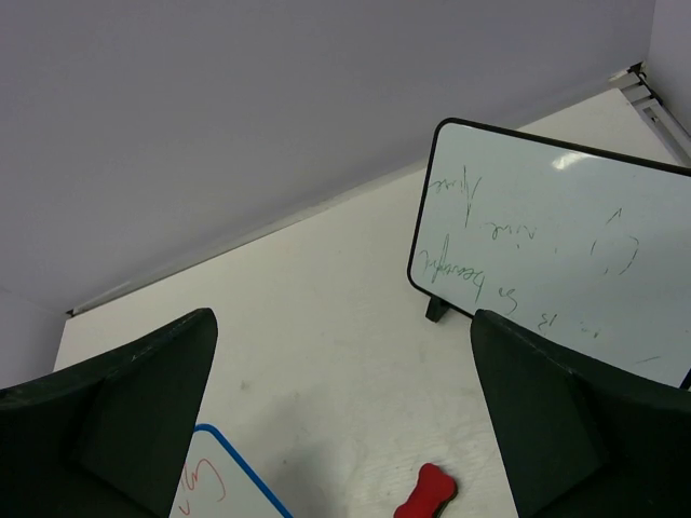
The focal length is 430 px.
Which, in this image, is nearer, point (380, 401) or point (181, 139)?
point (380, 401)

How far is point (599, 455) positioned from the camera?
7.3 centimetres

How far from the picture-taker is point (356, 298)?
1.980ft

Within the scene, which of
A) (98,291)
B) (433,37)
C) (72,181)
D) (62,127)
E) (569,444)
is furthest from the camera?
(98,291)

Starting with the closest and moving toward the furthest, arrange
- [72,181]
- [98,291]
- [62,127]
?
[62,127] → [72,181] → [98,291]

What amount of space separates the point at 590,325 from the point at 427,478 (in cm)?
22.4

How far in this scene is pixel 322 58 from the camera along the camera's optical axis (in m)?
0.52

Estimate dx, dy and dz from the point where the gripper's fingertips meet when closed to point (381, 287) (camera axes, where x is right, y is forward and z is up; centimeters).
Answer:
(5.6, 44.4, -2.3)

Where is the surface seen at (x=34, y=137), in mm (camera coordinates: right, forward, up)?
(-413, 561, 160)

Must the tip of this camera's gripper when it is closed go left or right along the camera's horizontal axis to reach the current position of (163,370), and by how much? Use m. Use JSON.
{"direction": "left", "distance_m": 0.043}

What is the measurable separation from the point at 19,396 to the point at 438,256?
466mm

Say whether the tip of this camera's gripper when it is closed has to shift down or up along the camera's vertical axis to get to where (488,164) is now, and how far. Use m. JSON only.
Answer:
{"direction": "up", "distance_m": 0.114}

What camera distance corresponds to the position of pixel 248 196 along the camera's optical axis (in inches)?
28.21

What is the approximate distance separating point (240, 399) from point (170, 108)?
0.41 metres

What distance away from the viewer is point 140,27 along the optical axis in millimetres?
457

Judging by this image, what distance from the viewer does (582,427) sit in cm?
7.8

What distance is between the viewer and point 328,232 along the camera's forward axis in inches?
27.01

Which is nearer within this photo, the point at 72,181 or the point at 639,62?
the point at 639,62

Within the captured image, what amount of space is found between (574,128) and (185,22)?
1.657 feet

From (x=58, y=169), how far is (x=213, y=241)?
0.894 feet

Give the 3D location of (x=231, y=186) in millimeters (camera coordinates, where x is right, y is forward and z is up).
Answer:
(-182, 690, 116)

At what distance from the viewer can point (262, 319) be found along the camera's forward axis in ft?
2.18

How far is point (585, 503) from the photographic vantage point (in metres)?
0.08

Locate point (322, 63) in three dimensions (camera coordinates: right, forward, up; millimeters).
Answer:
(-26, 525, 241)

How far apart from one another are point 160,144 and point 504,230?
0.47 metres

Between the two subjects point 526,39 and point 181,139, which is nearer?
point 526,39

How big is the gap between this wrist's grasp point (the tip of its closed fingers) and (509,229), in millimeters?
337
